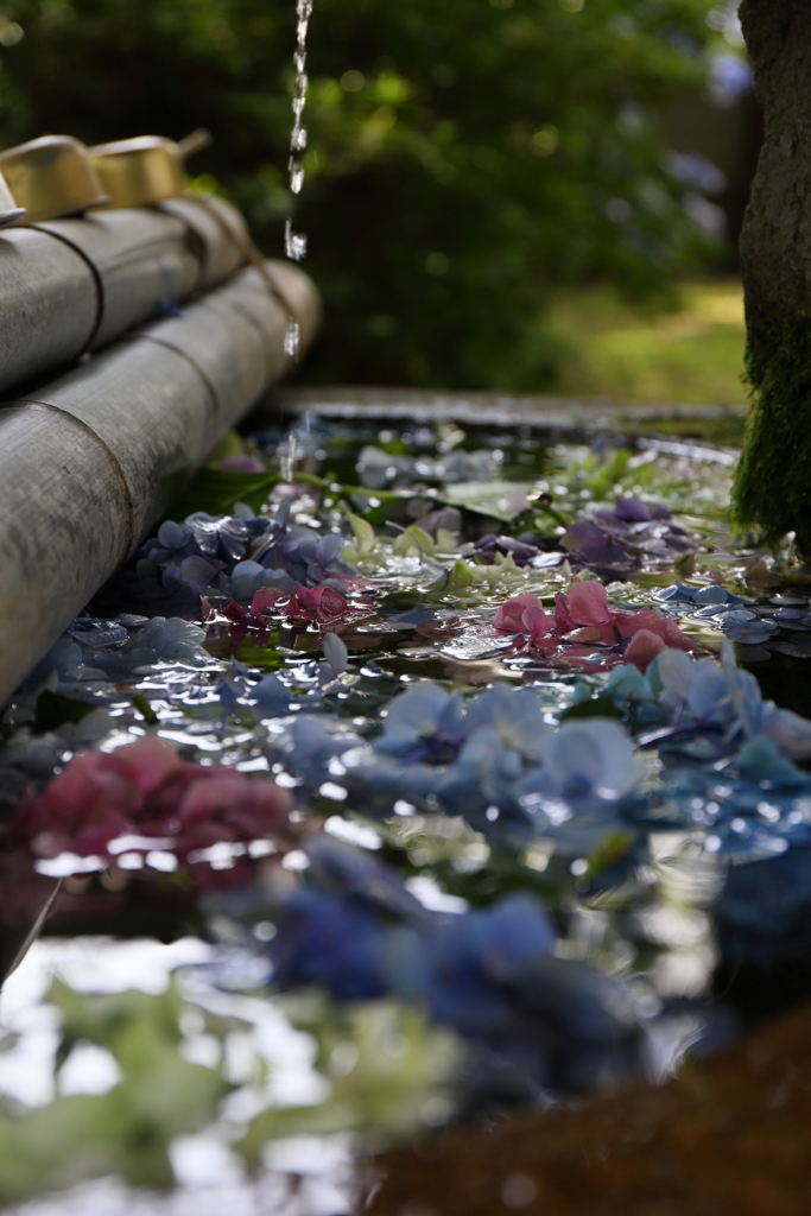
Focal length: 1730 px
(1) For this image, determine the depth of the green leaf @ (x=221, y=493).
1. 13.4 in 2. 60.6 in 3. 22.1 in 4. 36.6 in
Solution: 2. 60.6 in
